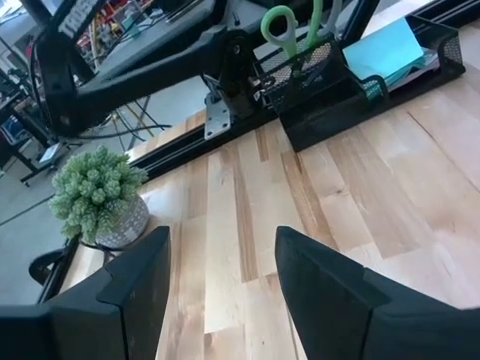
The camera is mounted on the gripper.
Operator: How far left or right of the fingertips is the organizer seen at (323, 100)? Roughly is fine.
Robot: right: 163 mm
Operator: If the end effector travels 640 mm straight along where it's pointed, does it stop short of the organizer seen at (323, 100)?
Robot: no
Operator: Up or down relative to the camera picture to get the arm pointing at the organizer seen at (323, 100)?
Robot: up
